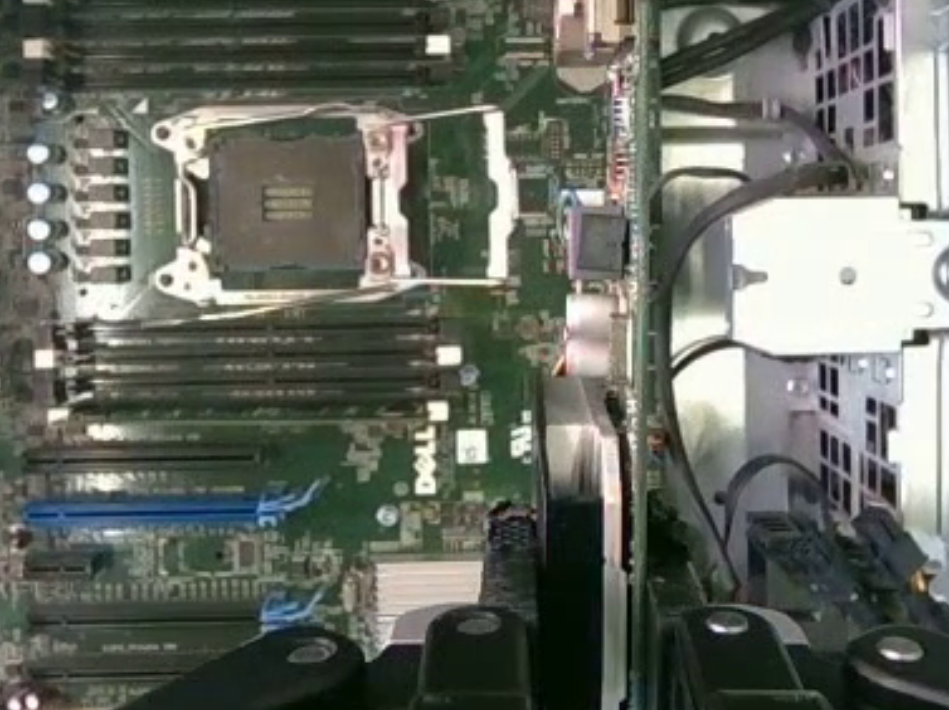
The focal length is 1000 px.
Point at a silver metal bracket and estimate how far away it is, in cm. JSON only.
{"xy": [834, 275], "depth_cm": 30.7}
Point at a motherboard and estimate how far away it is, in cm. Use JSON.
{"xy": [207, 300], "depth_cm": 37.7}
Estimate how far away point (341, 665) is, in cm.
9.6
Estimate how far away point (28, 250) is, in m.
0.38
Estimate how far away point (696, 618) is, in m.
0.11
